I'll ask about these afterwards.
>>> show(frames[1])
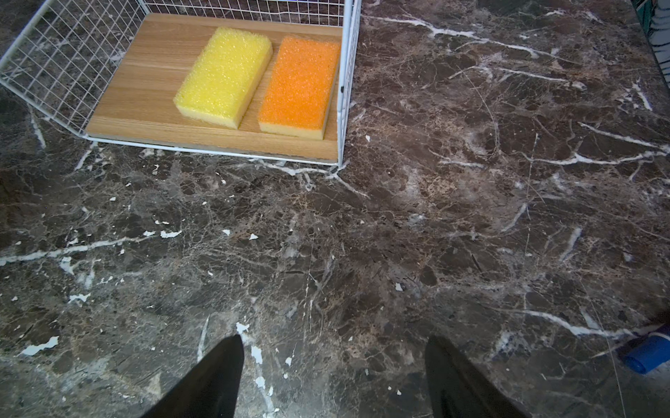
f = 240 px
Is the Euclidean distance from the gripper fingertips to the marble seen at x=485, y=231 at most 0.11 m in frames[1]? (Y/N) N
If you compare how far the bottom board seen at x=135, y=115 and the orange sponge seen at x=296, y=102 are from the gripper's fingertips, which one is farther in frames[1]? the bottom board
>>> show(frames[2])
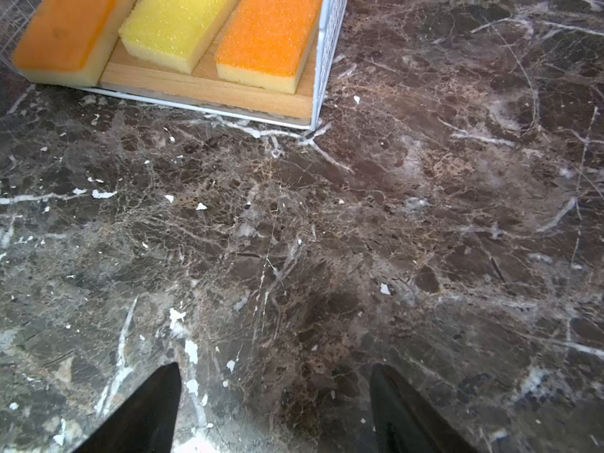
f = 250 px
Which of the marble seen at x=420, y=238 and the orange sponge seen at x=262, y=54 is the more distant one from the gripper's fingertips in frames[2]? the orange sponge
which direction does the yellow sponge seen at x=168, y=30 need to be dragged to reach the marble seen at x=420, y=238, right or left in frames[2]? right
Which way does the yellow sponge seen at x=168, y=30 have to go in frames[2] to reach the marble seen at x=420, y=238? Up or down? down
